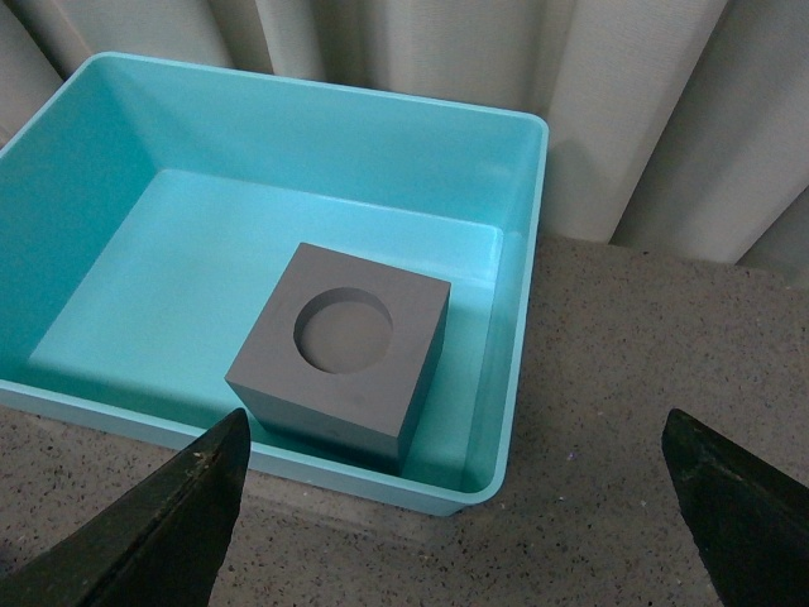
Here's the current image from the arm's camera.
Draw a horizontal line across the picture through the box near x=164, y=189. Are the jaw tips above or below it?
The jaw tips appear below the box near x=164, y=189 in the picture.
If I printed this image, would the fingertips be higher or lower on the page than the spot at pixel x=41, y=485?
The fingertips are higher in the image.
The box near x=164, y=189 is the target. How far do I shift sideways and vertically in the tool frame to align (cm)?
Aligning the claw with the box near x=164, y=189 in the gripper frame takes 21.1cm to the left and 5.3cm down.
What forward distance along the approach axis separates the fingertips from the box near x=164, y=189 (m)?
The box near x=164, y=189 is 0.337m ahead.
